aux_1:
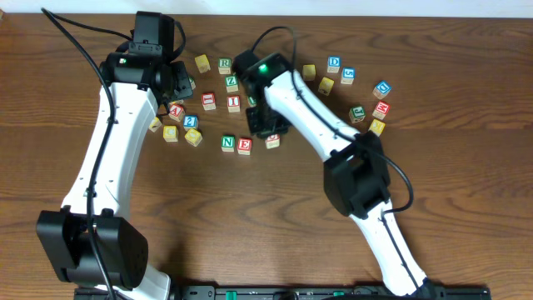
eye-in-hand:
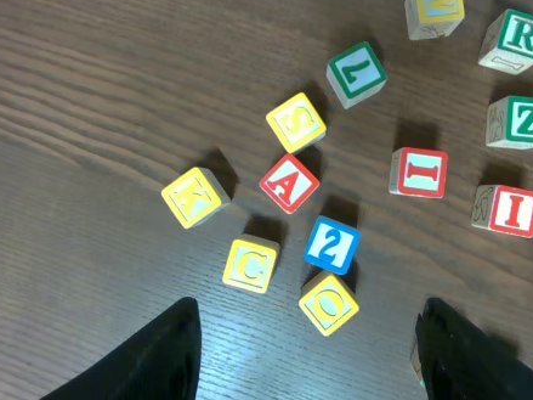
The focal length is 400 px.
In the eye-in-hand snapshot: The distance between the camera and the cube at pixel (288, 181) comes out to 256mm.
